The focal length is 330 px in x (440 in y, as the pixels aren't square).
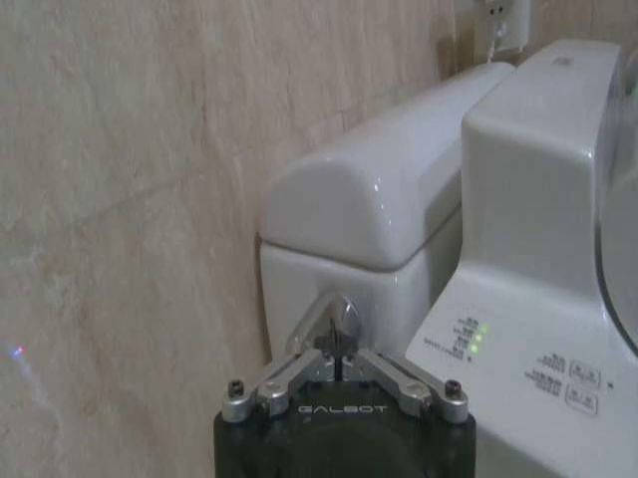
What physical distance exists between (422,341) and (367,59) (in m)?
0.358

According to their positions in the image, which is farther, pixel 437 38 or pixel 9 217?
pixel 437 38

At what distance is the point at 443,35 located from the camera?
64.0cm

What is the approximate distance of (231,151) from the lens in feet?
0.982

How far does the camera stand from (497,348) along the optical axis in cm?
17.6

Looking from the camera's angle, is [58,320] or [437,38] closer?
[58,320]

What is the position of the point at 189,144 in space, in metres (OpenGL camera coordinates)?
(-0.113, 0.066, -0.270)

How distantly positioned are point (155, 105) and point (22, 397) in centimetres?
16.7

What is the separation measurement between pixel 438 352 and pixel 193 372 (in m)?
0.200

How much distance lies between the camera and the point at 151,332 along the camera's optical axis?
246mm

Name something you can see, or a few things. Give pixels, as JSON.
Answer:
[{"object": "white control panel", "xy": [517, 359]}, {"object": "chrome flush lever", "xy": [325, 318]}]

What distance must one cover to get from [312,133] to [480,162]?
22.1cm

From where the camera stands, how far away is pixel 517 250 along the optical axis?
0.194 meters

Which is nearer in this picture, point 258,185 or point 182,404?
point 182,404

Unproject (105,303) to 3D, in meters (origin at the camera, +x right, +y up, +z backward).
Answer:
(-0.153, -0.028, -0.223)

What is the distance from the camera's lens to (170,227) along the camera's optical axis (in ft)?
0.852

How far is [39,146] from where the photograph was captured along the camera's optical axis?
0.195 metres

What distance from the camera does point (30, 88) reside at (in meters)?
0.192
